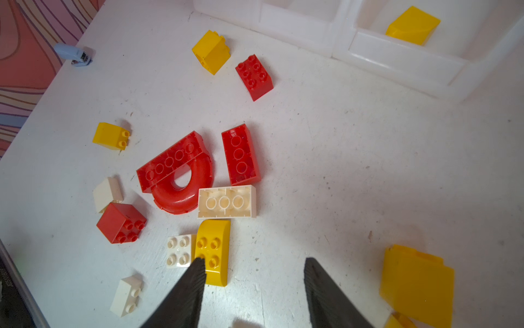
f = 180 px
Operator: In which direction, left or right, would the yellow brick at (x=413, y=26) travel across the frame if it were taken away from the middle? Answer in JSON.
Robot: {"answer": "right"}
Operator: If the yellow brick at (x=413, y=26) were reflected across the gripper in the camera view, which side of the gripper would it end up on, right or left? Answer in JSON.
Robot: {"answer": "left"}
Operator: Which of the image's two halves, left or right, should you print if you want the yellow lego at (x=417, y=279) in the print? Answer in JSON.
Robot: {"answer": "right"}
